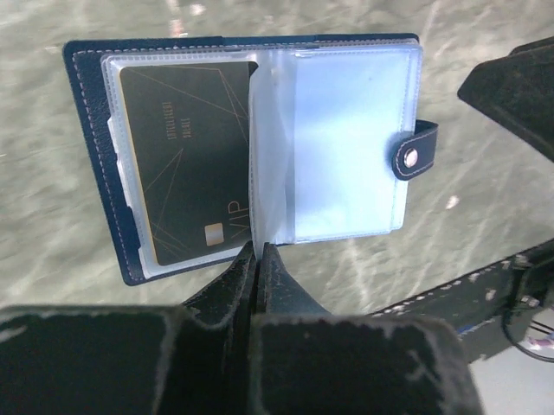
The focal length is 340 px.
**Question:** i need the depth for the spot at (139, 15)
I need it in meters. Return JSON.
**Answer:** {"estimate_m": 0.125}

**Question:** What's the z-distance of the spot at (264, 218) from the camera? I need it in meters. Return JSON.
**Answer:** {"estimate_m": 0.169}

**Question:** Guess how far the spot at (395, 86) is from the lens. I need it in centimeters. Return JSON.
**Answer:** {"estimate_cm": 15.4}

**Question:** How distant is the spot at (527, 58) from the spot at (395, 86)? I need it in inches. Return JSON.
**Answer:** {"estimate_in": 2.2}

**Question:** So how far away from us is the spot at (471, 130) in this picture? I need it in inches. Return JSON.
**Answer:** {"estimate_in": 8.7}

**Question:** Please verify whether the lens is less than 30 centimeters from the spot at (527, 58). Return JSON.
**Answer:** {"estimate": true}

